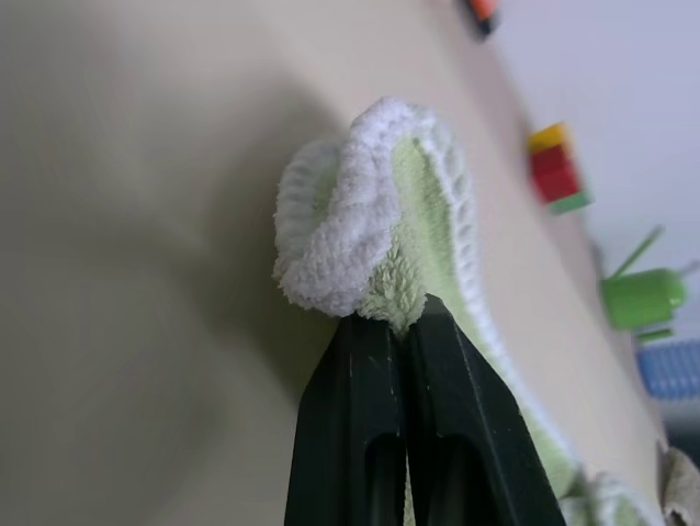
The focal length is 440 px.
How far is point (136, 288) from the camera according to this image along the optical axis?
8.0 centimetres

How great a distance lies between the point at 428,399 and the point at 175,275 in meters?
0.06

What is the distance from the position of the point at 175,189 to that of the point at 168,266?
18 millimetres

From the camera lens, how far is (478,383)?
66 millimetres

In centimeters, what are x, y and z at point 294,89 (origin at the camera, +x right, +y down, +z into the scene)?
(-1.8, -5.7, 14.2)

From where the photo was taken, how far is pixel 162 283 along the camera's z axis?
0.08m

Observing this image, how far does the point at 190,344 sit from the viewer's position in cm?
8.4

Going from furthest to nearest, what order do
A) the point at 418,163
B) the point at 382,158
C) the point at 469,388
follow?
the point at 418,163, the point at 382,158, the point at 469,388

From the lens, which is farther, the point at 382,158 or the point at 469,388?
the point at 382,158

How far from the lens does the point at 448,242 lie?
128 mm

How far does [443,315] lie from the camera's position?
74 mm

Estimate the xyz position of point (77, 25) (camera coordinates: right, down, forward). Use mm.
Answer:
(-56, -49, 88)

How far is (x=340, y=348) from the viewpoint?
6.8cm

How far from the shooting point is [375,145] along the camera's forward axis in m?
0.09

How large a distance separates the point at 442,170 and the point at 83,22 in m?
0.09

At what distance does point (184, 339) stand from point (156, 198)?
0.099 ft

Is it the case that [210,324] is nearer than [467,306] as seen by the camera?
Yes

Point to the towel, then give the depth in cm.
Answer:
[379,234], 7.4 cm
